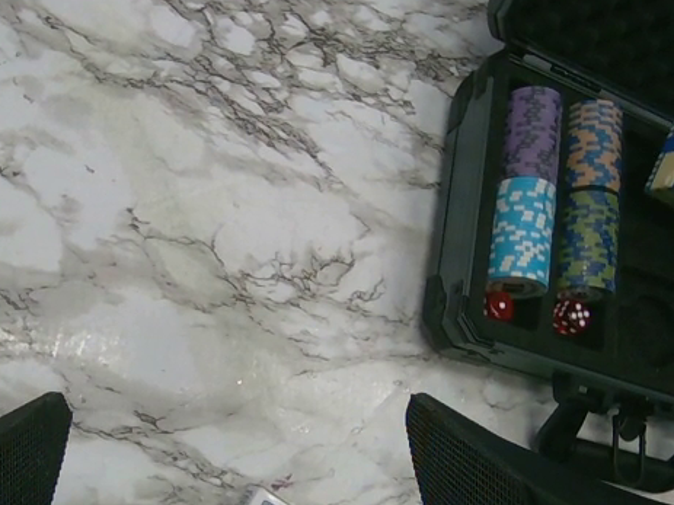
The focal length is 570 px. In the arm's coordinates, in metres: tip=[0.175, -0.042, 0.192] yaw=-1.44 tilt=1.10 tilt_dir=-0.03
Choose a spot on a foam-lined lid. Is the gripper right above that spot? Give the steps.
Foam-lined lid: at (644, 37)
Spot straight below the gripper: (152, 432)
Gap right in the picture ≈ 0.330 m
Gap up in the picture ≈ 0.280 m
Picture right, in the arm's axes = (cos(yaw), sin(yaw)) = (cos(-1.44), sin(-1.44)) = (0.130, -0.991)
Picture up, in the arm's axes = (-sin(yaw), cos(yaw)) = (0.991, 0.130)
Move = gap right × picture right + gap up × picture up = 0.330 × (0.130, -0.991) + 0.280 × (0.991, 0.130) = (0.320, -0.291) m
Goal = tip + move = (0.175, -0.042) + (0.320, -0.291) = (0.495, -0.333) m
Distance to move = √(0.320² + (-0.291)²) = 0.433 m
Lined up (within 0.02 m)? 0.433 ≥ 0.02, so no
